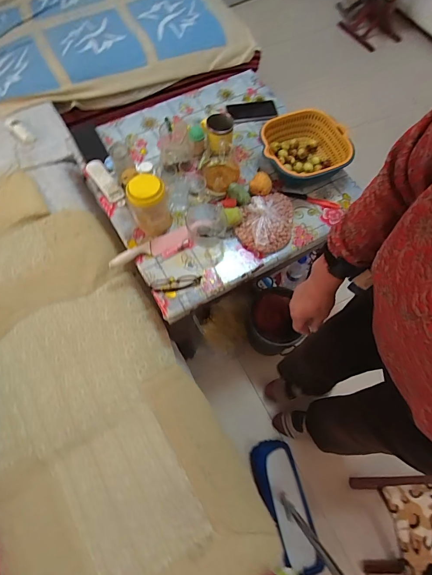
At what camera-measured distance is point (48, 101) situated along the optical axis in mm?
1273

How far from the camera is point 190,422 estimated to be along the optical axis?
2.817 feet

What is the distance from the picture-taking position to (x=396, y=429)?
2.335ft

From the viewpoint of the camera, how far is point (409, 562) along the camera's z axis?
0.877 meters

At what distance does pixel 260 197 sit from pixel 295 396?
28.05 inches

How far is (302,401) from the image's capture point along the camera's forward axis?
1.263 metres

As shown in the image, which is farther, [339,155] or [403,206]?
[339,155]

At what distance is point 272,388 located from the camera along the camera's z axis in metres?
1.314

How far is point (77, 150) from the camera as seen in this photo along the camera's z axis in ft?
3.552

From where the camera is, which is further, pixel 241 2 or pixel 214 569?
pixel 241 2

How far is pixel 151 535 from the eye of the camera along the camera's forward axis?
747 millimetres

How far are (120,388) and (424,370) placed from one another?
0.707 m

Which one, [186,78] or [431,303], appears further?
[186,78]

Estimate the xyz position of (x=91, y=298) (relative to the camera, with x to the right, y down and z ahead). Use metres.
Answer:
(-0.339, 0.029, 0.942)

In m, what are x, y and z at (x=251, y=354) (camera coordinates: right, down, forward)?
(0.137, 0.261, 1.351)

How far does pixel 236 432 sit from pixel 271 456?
14.4 cm

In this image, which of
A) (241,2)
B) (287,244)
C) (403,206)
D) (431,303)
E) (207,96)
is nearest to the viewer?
(431,303)

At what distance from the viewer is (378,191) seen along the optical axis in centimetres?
46.0

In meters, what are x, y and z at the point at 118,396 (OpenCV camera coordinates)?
(-0.239, 0.267, 0.845)

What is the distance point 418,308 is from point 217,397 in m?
1.083

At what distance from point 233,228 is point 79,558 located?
32.37 inches

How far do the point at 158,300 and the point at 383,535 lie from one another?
1.106 m

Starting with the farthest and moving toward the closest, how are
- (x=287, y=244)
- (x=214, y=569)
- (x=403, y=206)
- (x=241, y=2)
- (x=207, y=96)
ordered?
(x=241, y=2) > (x=207, y=96) > (x=287, y=244) > (x=214, y=569) > (x=403, y=206)
